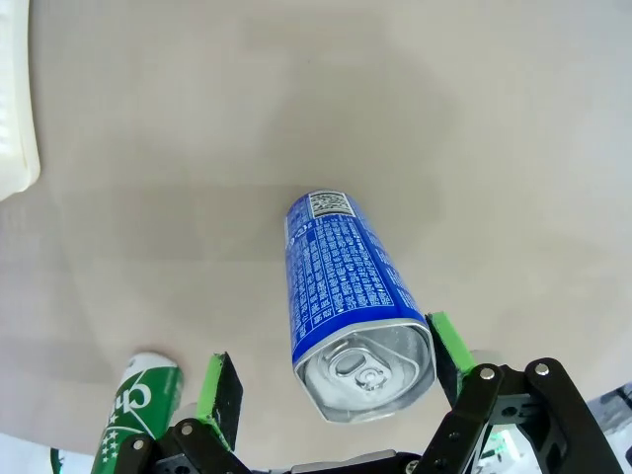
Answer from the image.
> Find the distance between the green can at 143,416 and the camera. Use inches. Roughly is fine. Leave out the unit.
8
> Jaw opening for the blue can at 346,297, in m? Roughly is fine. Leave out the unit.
0.05
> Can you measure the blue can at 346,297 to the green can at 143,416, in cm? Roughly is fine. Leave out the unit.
18
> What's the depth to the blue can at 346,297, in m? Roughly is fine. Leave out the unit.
0.13
